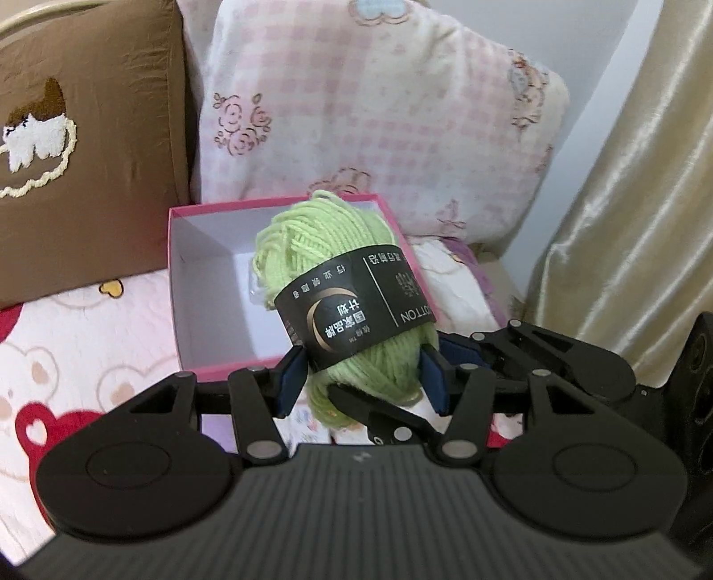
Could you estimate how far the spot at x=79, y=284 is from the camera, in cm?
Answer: around 33.6 cm
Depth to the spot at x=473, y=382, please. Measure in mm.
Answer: around 89 mm
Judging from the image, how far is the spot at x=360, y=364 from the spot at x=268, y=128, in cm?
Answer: around 31.5 cm
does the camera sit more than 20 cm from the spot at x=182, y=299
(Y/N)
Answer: Y
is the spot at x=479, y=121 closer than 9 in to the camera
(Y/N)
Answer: N
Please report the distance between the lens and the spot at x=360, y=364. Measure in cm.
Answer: around 13.1 cm
